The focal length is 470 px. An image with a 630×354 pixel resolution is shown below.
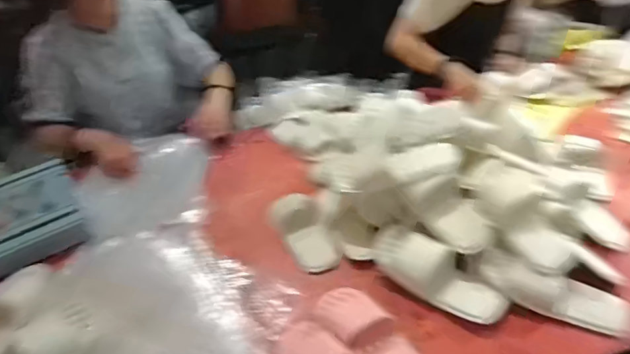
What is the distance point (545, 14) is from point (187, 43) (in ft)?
4.293

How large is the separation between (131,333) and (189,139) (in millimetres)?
576

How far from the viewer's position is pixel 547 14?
1.798 meters

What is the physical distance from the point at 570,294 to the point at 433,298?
20.3cm

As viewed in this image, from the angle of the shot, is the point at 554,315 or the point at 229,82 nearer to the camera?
the point at 554,315

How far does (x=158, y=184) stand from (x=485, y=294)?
2.491 ft

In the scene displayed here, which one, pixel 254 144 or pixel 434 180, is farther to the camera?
pixel 254 144

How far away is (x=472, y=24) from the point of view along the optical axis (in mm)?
1437

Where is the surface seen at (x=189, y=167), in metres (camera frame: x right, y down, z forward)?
(-0.319, -0.023, 1.153)

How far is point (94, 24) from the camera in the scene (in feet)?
3.954

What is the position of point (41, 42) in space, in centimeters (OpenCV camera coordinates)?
(-70.7, -34.7, 115.6)

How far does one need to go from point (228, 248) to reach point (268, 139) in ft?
1.163

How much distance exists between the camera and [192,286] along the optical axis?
785mm

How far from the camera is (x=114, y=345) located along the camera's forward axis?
0.734m

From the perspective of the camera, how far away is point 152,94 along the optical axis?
4.413 ft

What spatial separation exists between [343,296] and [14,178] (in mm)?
807

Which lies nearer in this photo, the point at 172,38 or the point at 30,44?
the point at 30,44

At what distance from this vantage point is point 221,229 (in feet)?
3.014

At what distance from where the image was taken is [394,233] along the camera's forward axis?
876 millimetres

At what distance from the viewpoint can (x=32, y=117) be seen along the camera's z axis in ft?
3.887

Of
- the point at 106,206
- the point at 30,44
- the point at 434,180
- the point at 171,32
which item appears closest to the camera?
the point at 434,180

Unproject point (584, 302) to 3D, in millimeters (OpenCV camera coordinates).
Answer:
(415, 195, 755)

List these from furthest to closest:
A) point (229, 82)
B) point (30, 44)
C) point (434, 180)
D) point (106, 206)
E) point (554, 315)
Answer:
point (229, 82) → point (30, 44) → point (106, 206) → point (434, 180) → point (554, 315)
